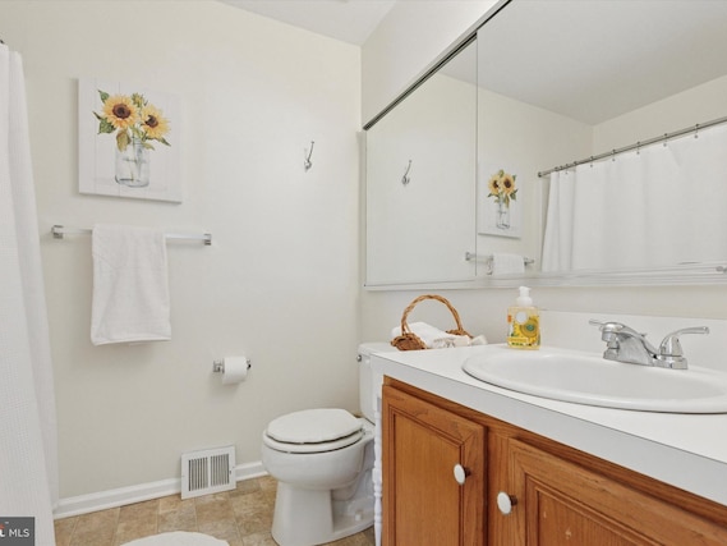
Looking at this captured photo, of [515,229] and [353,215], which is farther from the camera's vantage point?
[353,215]

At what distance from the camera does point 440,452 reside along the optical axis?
789mm

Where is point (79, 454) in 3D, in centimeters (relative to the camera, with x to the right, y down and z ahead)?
(-123, 79, 164)

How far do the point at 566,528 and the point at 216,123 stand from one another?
204cm

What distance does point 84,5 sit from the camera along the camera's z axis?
1675 mm

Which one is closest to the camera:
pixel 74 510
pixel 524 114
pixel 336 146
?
pixel 524 114

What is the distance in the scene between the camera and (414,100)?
1842 mm

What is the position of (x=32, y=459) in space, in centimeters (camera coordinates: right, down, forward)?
(-98, 55, 111)

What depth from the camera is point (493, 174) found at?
4.57ft

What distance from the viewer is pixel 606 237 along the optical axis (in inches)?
40.4

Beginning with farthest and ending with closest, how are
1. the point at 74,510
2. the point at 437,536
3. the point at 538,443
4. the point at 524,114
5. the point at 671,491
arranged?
the point at 74,510
the point at 524,114
the point at 437,536
the point at 538,443
the point at 671,491

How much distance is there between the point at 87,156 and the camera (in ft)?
5.42

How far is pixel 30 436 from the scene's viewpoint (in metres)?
1.11

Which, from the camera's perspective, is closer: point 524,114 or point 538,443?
point 538,443

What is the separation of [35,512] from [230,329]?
3.17 ft

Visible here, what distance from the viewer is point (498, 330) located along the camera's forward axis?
1371mm

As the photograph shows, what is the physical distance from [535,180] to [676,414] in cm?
84

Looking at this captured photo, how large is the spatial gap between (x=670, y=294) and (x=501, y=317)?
52 centimetres

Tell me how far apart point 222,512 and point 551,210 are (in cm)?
176

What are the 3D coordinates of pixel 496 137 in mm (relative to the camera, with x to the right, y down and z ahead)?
(479, -490, 1396)

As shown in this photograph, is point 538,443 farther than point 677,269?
No

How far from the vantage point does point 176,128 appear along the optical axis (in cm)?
182

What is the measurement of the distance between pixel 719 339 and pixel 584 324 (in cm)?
29
